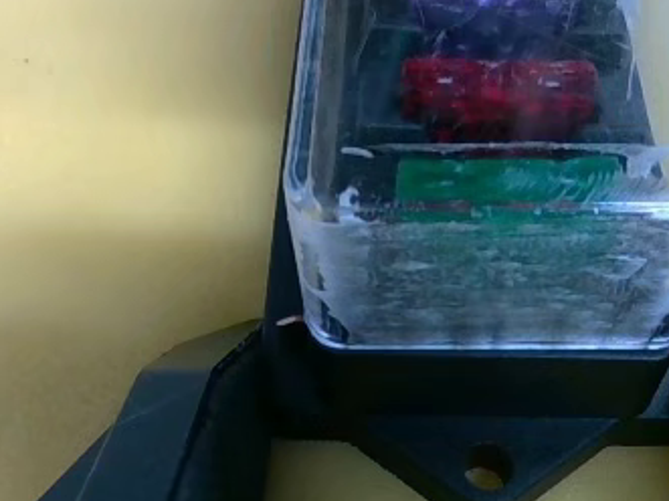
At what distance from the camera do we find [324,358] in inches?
3.25

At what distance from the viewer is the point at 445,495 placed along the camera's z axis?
85 mm

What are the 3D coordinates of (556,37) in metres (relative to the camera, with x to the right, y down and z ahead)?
(0.023, -0.022, 0.083)

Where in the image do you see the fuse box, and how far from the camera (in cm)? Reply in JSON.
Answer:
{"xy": [488, 407], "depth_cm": 8.4}

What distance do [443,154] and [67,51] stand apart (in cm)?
9.6

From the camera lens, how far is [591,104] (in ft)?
0.249

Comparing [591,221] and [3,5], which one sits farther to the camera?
[3,5]

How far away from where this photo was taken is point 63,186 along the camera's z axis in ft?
0.411

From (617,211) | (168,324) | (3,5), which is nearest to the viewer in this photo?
(617,211)

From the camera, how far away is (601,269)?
0.240ft

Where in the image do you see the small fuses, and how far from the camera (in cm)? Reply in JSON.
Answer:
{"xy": [498, 93], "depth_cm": 7.8}

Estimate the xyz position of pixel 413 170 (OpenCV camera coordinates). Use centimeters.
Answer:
(0.7, -0.7, 7.3)

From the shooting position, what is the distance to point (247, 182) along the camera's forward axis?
0.402ft

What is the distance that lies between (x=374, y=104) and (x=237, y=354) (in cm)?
2.9

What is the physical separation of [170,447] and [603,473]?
4.9 centimetres

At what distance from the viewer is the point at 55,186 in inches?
4.94

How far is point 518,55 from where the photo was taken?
0.267 ft

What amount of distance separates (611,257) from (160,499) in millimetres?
45

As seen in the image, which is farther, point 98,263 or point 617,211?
point 98,263
